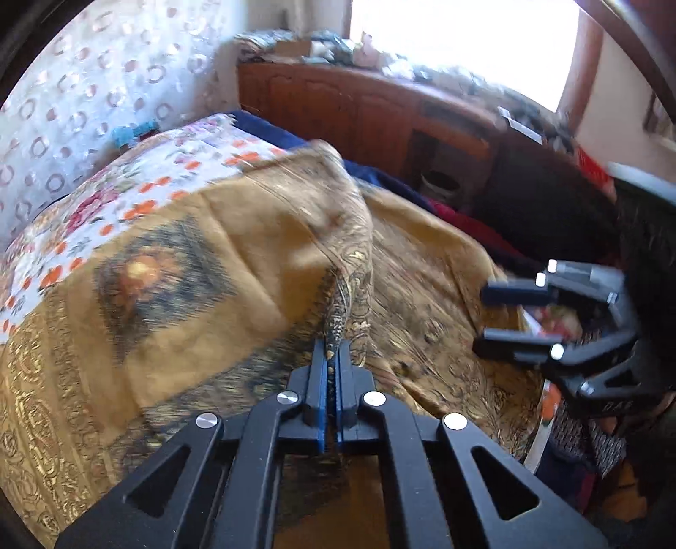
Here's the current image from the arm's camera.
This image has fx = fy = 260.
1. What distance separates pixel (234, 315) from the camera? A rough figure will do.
Estimated at 15 cm.
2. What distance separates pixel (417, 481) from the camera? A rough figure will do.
Estimated at 4 cm.
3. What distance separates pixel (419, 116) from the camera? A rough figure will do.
Estimated at 93 cm.
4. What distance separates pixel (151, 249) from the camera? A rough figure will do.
Estimated at 17 cm.
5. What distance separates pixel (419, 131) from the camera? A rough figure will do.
Estimated at 103 cm.
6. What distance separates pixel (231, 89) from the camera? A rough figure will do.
Estimated at 143 cm.
